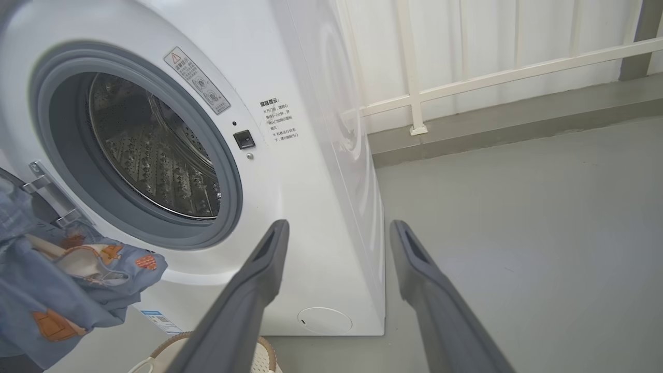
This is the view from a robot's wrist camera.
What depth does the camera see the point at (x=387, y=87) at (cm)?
102.0 centimeters
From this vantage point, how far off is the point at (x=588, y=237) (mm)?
534 millimeters
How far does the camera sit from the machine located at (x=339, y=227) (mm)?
338 millimeters
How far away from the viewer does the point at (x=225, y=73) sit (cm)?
25.2 centimeters
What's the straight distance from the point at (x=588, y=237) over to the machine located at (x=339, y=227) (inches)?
23.1 inches
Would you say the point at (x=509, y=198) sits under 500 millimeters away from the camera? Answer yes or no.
no
